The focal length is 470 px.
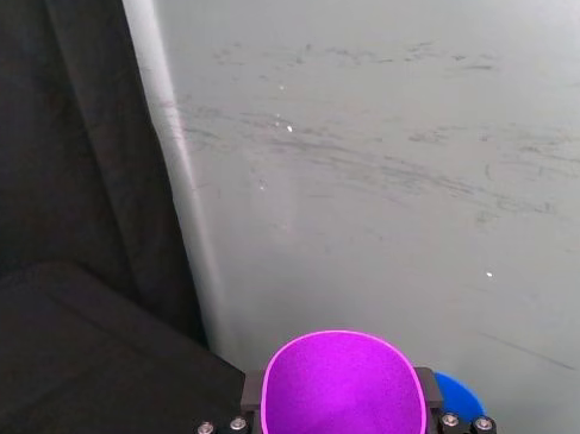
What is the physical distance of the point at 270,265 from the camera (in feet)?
2.888

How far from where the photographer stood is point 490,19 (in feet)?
1.470

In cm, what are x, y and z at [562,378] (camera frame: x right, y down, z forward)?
(31.8, 18.9, 52.4)

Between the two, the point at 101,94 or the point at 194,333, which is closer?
the point at 101,94

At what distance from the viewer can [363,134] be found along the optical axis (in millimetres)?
609

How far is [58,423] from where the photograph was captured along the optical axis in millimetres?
463

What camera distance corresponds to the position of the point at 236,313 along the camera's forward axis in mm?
1056

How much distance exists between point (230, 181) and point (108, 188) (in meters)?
0.210

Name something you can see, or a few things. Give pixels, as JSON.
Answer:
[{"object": "purple cup", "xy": [342, 416]}]

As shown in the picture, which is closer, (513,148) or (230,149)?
(513,148)

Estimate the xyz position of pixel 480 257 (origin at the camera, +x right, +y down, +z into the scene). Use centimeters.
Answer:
(22.6, 4.8, 54.7)

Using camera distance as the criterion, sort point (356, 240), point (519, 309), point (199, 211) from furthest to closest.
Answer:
point (199, 211) > point (356, 240) > point (519, 309)

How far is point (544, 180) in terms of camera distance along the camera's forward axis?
0.462 m

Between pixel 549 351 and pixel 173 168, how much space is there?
73.6 cm

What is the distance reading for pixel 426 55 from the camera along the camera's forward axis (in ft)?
1.665

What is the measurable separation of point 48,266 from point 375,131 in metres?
0.569

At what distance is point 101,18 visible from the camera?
2.482 feet

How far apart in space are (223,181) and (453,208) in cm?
47.1
